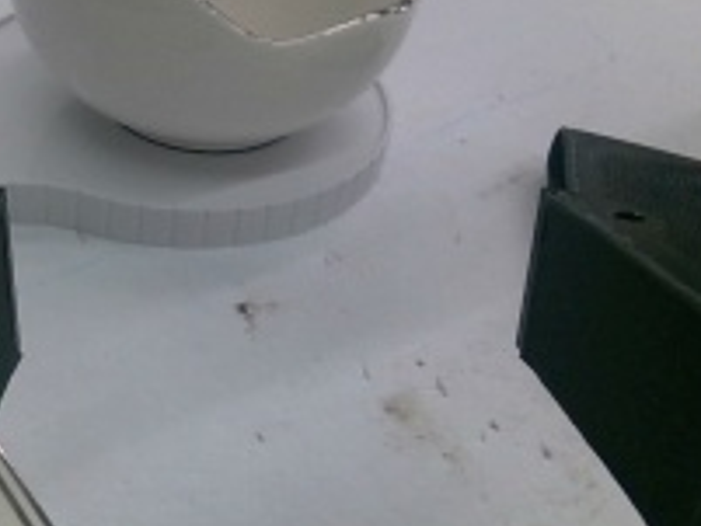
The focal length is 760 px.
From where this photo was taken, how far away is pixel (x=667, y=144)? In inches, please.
About 14.1 in
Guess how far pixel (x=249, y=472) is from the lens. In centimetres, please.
About 18.4 cm
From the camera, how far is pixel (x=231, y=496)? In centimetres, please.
About 17.8 cm
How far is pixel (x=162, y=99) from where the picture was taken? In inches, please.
About 8.6 in
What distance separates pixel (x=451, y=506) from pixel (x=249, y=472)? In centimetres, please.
About 4.9 cm
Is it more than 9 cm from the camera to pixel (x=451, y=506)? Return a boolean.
True
